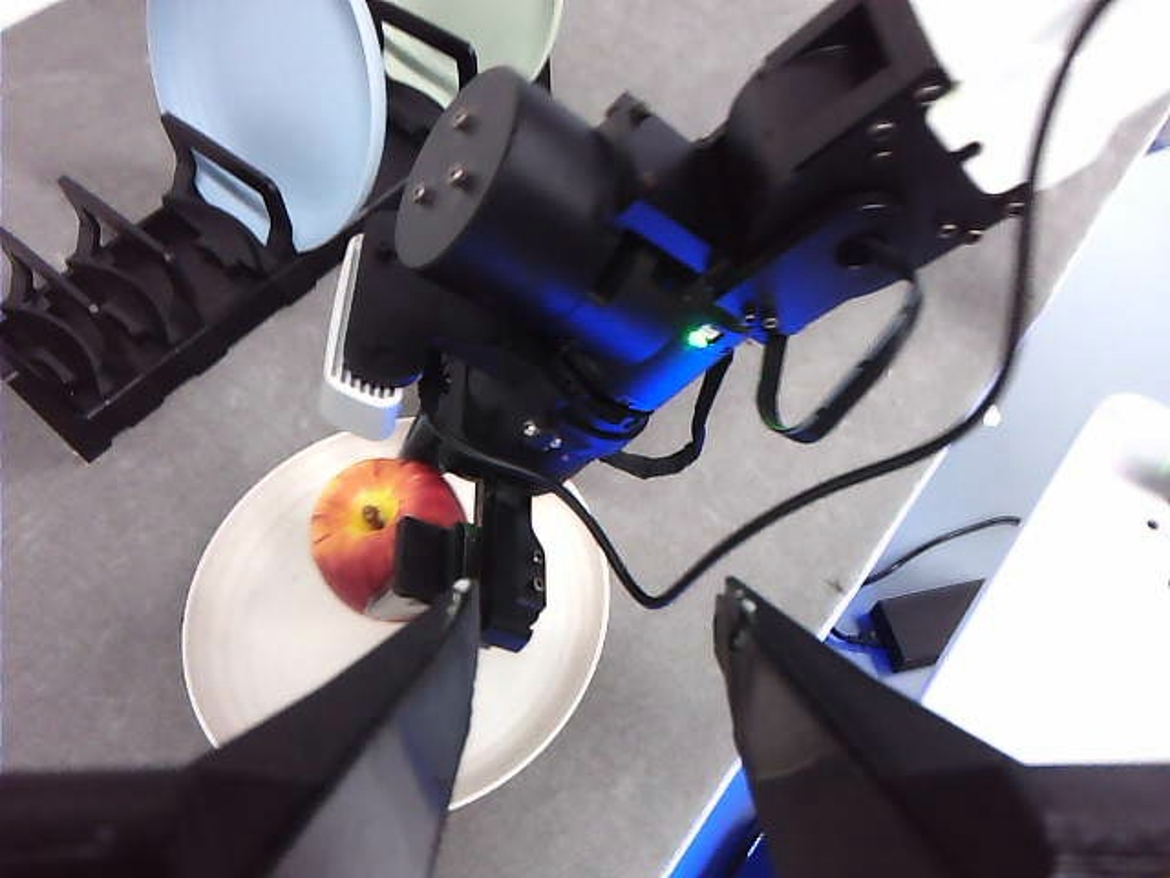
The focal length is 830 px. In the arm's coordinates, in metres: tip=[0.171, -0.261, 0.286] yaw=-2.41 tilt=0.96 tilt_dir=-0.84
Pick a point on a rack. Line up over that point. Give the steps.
Rack: pixel (110, 348)
Going straight down, the gripper lands at: (604, 868)
Error right in the image ≈ -0.276 m
Error up in the image ≈ 0.260 m
Image right, in the arm's axes = (cos(yaw), sin(yaw)) = (cos(-2.41), sin(-2.41)) = (-0.744, -0.668)
Image up, in the arm's axes = (-sin(yaw), cos(yaw)) = (0.668, -0.744)
Move = error right × image right + error up × image up = -0.276 × (-0.744, -0.668) + 0.260 × (0.668, -0.744) = (0.379, -0.009) m
Target = tip + move = (0.171, -0.261) + (0.379, -0.009) = (0.550, -0.270) m
Distance to move = √(0.379² + (-0.009)²) = 0.379 m
Lined up already (within 0.02 m)? 0.379 ≥ 0.02, so no
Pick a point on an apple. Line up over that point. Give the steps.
Apple: pixel (366, 522)
Going straight down, the gripper lands at: (604, 868)
Error right in the image ≈ -0.101 m
Error up in the image ≈ 0.123 m
Image right, in the arm's axes = (cos(yaw), sin(yaw)) = (cos(-2.41), sin(-2.41)) = (-0.744, -0.668)
Image up, in the arm's axes = (-sin(yaw), cos(yaw)) = (0.668, -0.744)
Move = error right × image right + error up × image up = -0.101 × (-0.744, -0.668) + 0.123 × (0.668, -0.744) = (0.157, -0.024) m
Target = tip + move = (0.171, -0.261) + (0.157, -0.024) = (0.328, -0.285) m
Distance to move = √(0.157² + (-0.024)²) = 0.159 m
Lined up already (within 0.02 m)? 0.159 ≥ 0.02, so no
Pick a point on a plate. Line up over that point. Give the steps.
Plate: pixel (256, 677)
Going straight down, the gripper lands at: (604, 868)
Error right in the image ≈ -0.163 m
Error up in the image ≈ 0.080 m
Image right, in the arm's axes = (cos(yaw), sin(yaw)) = (cos(-2.41), sin(-2.41)) = (-0.744, -0.668)
Image up, in the arm's axes = (-sin(yaw), cos(yaw)) = (0.668, -0.744)
Move = error right × image right + error up × image up = -0.163 × (-0.744, -0.668) + 0.080 × (0.668, -0.744) = (0.175, 0.049) m
Target = tip + move = (0.171, -0.261) + (0.175, 0.049) = (0.346, -0.212) m
Distance to move = √(0.175² + 0.049²) = 0.182 m
Lined up already (within 0.02 m)? 0.182 ≥ 0.02, so no
